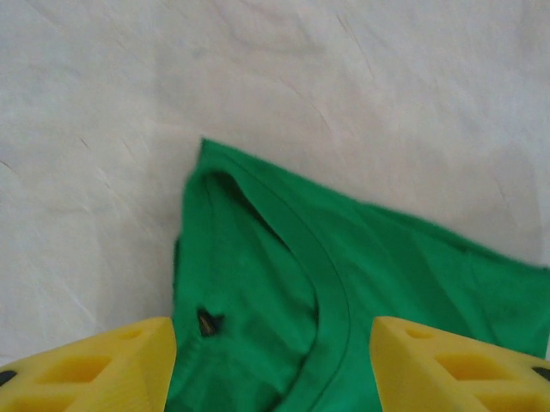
(1) Which way is the small dark tag seen at x=207, y=323, left or right of the gripper jaws?
Solution: Left.
(2) I'm aiming for the collar seen at x=331, y=283: left or right from here?
Solution: Right.
(3) Distance from the jaw tips to the small dark tag seen at x=207, y=323 along the approach axis? A rough figure will do. Write numbers in words.
Solution: Eighty-two millimetres.
